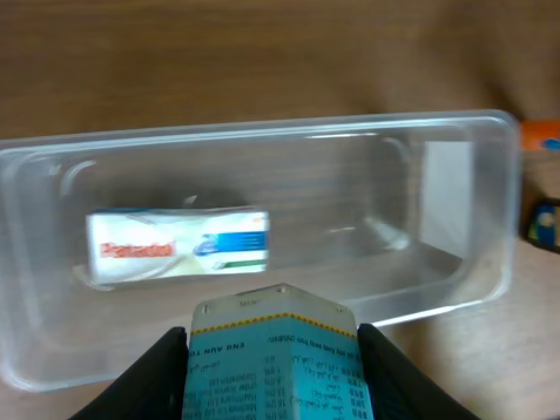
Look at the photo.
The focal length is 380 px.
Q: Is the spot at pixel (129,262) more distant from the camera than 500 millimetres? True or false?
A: false
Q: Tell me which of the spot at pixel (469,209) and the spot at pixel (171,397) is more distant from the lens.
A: the spot at pixel (469,209)
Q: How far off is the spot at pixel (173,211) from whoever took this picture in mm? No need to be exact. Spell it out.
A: two hundred sixty-eight millimetres
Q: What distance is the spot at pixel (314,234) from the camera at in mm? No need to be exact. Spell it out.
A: three hundred thirty-two millimetres
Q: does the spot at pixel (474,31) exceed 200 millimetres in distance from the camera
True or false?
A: true
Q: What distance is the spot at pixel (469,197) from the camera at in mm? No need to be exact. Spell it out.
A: two hundred eighty-six millimetres
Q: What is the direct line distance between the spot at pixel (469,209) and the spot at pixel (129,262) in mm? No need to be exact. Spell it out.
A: two hundred fifty millimetres
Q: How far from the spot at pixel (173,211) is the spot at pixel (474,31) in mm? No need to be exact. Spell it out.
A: three hundred five millimetres
